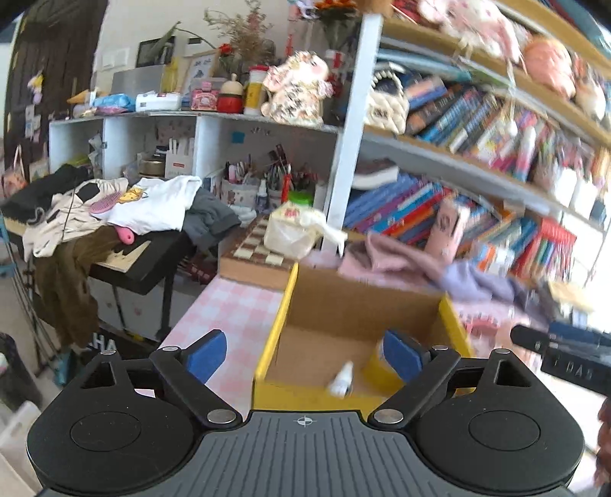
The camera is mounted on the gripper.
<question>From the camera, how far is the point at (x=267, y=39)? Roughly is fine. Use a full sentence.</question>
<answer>In camera coordinates, the point at (x=267, y=39) has a depth of 66 cm.</answer>
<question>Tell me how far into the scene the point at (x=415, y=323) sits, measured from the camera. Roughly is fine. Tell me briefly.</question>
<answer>The camera depth at the point at (x=415, y=323) is 41 cm.</answer>
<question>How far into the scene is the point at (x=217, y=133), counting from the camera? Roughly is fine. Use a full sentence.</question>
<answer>From where the picture was taken, the point at (x=217, y=133) is about 79 cm away.</answer>
